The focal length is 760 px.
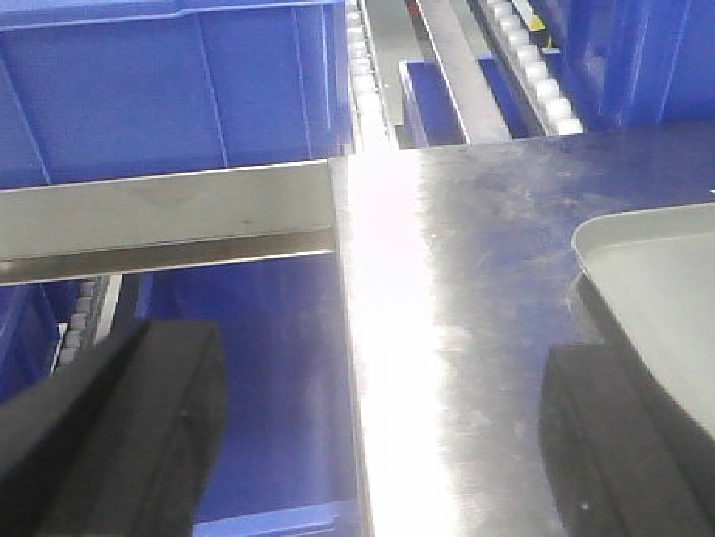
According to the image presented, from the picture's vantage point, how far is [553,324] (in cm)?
41.8

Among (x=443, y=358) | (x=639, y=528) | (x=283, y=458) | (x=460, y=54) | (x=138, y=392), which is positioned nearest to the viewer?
(x=639, y=528)

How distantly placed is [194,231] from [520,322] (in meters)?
0.31

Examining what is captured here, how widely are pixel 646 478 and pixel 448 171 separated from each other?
483mm

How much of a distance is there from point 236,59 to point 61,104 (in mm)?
130

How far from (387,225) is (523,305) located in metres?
0.12

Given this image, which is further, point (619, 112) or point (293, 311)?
point (293, 311)

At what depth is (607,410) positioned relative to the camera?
10.2cm

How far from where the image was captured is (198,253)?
25.52 inches

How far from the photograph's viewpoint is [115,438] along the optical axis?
0.10 meters

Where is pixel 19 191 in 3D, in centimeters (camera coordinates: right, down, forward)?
(-25.9, -6.0, 58.7)

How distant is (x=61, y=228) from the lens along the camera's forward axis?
2.020 ft

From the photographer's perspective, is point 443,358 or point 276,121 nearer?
point 443,358

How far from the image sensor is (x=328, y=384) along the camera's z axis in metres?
1.16

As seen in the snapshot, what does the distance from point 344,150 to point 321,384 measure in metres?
0.62

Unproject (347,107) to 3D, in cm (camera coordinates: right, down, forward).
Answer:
(-0.9, -12.5, 58.5)

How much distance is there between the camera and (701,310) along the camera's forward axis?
415 millimetres

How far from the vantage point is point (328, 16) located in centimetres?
51.9

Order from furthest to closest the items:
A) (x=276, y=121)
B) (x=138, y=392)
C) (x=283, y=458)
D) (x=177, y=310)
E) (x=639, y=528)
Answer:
(x=177, y=310) → (x=283, y=458) → (x=276, y=121) → (x=138, y=392) → (x=639, y=528)

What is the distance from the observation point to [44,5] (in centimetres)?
49.0

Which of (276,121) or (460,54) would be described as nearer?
(276,121)

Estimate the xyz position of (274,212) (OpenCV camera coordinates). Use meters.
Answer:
(-0.070, -0.046, 0.631)

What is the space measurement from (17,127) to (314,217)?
0.770ft
